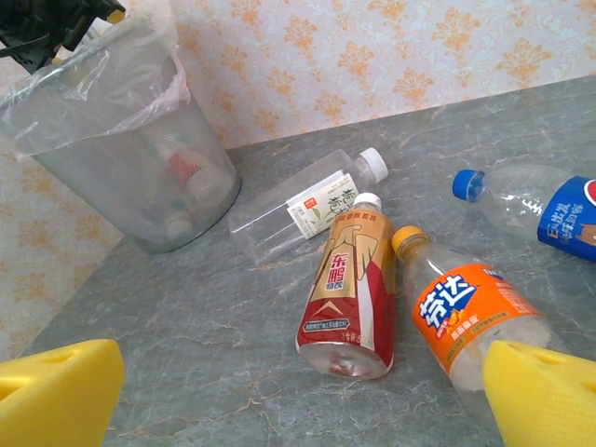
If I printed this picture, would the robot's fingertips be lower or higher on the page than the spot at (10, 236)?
Lower.
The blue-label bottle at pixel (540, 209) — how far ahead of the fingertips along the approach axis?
Approx. 185 millimetres.
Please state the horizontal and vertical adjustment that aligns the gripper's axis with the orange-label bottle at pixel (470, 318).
102 millimetres right, 76 millimetres down.
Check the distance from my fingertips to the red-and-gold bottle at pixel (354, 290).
Approx. 191 millimetres.
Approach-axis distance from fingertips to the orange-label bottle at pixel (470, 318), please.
Approx. 102 millimetres.
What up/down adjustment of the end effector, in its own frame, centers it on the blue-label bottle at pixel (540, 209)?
42 millimetres down.
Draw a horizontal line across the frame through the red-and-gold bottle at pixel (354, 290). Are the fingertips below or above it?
Below.
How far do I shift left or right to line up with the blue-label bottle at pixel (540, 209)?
183 millimetres right.
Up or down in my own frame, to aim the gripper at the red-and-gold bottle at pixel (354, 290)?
Down.
